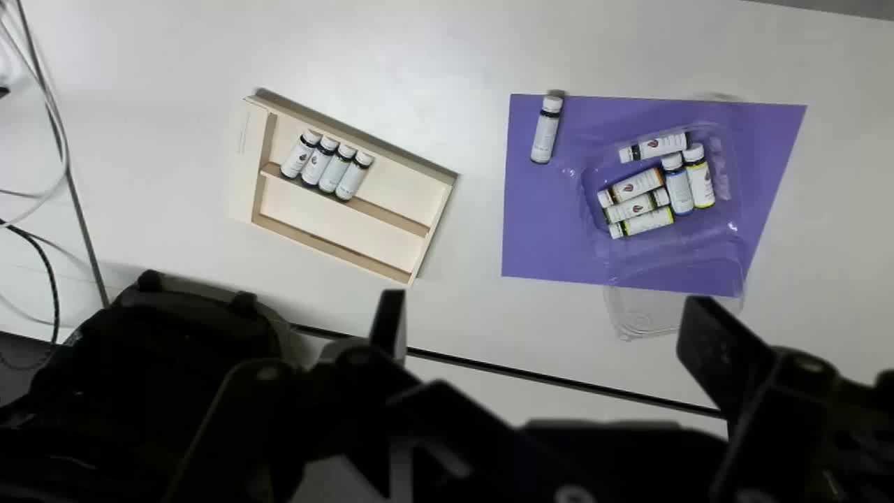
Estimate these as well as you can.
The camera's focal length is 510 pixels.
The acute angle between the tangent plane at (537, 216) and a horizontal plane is 1°.
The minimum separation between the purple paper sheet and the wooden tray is 6.7 centimetres.
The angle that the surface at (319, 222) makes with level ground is 0°.
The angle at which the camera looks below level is 58°.
